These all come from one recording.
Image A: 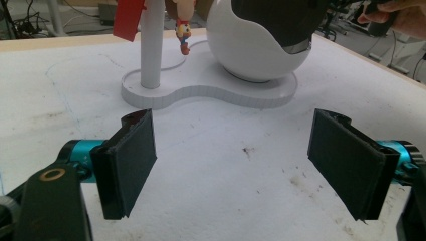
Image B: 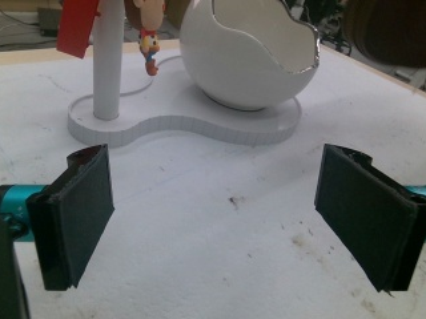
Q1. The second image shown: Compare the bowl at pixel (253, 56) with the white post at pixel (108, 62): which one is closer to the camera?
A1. white post

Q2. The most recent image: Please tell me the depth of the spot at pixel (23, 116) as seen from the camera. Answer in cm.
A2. 22.3

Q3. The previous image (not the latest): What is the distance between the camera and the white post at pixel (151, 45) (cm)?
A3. 20.3

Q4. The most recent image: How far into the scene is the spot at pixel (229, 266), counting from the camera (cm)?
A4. 17.2

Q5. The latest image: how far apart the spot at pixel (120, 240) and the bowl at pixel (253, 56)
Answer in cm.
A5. 16.7

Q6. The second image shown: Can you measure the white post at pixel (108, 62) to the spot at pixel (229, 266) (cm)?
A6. 15.8

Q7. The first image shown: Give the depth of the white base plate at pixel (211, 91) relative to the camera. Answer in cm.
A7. 26.2

